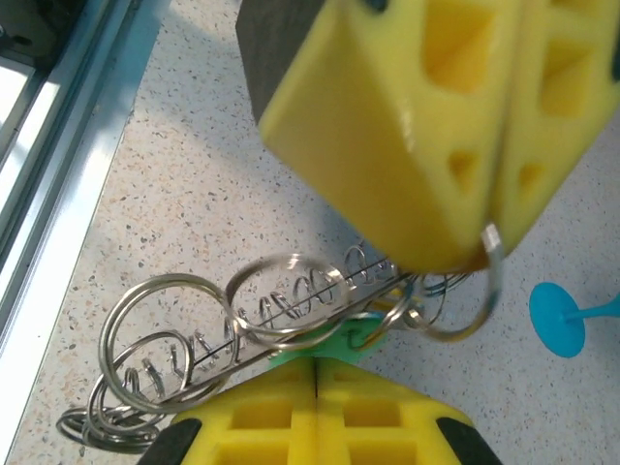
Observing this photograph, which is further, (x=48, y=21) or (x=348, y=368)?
(x=48, y=21)

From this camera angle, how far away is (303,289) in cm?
27.5

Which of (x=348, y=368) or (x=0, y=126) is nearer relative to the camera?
(x=348, y=368)

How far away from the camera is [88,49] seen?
0.931 feet

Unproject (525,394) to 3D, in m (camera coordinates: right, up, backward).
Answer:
(0.187, -0.138, -0.327)

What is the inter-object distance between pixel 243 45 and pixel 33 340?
0.697 feet

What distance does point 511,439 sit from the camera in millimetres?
305

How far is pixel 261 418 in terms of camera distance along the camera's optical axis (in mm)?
73

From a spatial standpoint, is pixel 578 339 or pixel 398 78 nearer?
pixel 398 78

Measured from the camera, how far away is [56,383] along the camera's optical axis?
0.657 ft

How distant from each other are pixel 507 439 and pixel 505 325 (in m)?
0.094

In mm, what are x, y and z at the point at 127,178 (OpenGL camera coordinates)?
(-124, 39, -255)

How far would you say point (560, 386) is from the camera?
348 mm

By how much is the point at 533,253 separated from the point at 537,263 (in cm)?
1.2

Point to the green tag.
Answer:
(325,344)

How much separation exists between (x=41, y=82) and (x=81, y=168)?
6.8 centimetres

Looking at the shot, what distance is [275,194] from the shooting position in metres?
0.297

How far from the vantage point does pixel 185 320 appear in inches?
9.36
